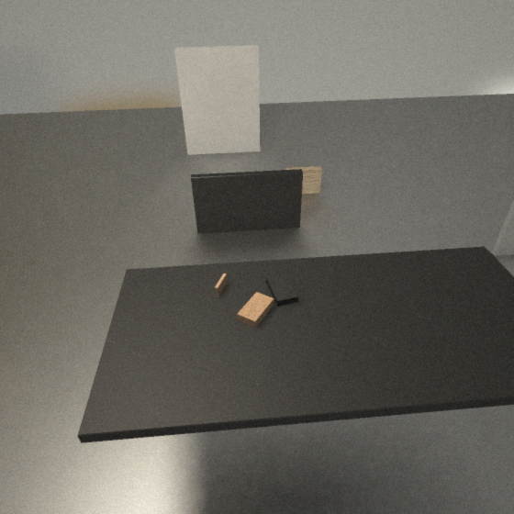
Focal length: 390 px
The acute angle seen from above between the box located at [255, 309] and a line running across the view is 59 degrees.
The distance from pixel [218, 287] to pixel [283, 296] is 0.178 m.
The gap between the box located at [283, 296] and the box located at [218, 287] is 0.113 m.
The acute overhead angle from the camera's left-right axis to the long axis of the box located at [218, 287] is 72 degrees.
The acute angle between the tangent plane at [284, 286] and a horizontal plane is 0 degrees.
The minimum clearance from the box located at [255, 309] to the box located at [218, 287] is 0.095 m.
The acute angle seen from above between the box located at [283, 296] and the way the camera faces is 15 degrees.
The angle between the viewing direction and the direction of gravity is 54 degrees.
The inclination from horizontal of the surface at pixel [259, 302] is 0 degrees.
